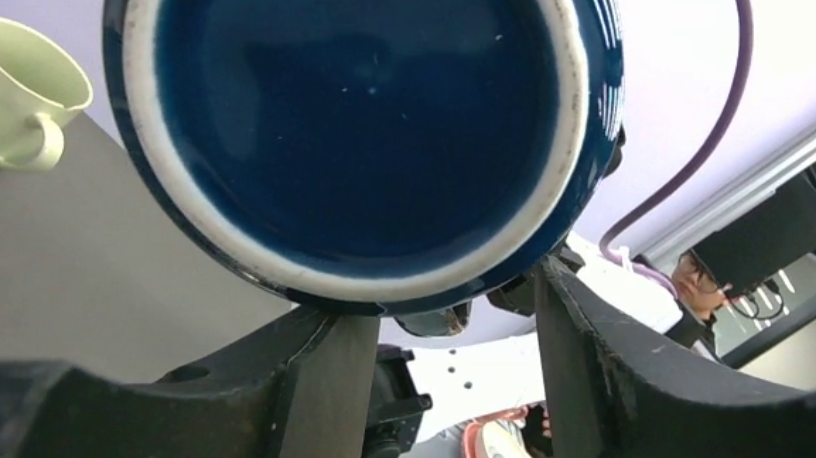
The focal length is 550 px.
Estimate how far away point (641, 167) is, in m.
0.756
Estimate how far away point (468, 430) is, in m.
0.848
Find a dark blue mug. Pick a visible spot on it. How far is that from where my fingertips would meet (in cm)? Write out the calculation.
Where the fingertips would meet: pixel (454, 268), depth ≈ 14.9 cm
Dark blue mug: pixel (364, 58), depth ≈ 8.7 cm
Forward = object depth − fingertip depth = 8.7 − 14.9 = -6.2 cm
Right of the fingertips ≈ -1.5 cm
Down from the fingertips ≈ -4.1 cm
Straight-line distance = √(forward² + right² + down²) = √((-6.2)² + (-1.5)² + (-4.1)²) = 7.6 cm
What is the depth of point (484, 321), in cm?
84.9
